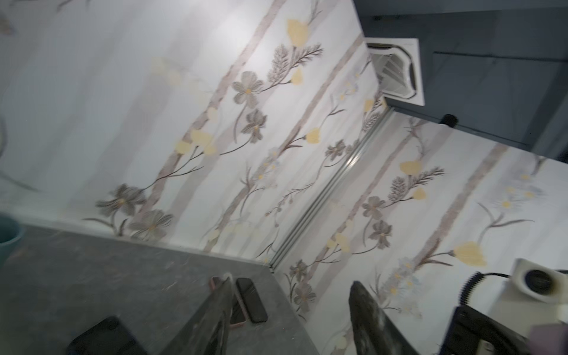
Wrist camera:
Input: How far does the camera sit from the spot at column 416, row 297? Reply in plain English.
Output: From where the picture was taken, the spot at column 416, row 297 is about 67.4 cm away.
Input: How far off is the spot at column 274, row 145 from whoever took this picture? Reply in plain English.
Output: From the viewpoint of this photo, the spot at column 274, row 145 is 73.2 cm away.
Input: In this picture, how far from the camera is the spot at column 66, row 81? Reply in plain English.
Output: The range from the camera to the spot at column 66, row 81 is 38.0 cm.
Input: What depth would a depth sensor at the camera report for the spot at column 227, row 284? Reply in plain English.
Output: Relative to the camera, the spot at column 227, row 284 sits at a depth of 9.0 cm.
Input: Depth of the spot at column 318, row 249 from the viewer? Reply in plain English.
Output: From where the picture was taken, the spot at column 318, row 249 is about 92.9 cm away.
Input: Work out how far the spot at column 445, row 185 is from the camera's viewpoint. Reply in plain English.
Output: Relative to the camera, the spot at column 445, row 185 sits at a depth of 75.3 cm.
